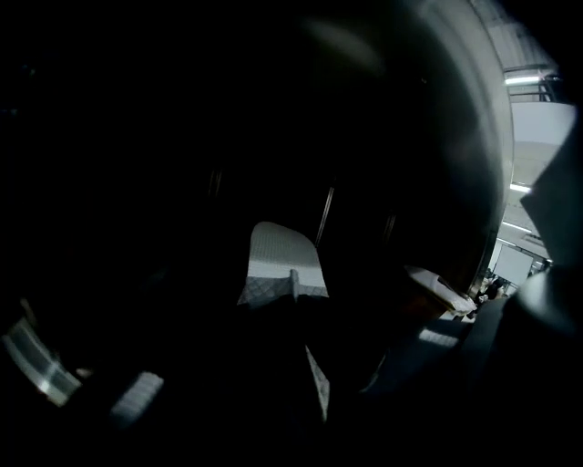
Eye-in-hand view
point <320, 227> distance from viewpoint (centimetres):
47.5
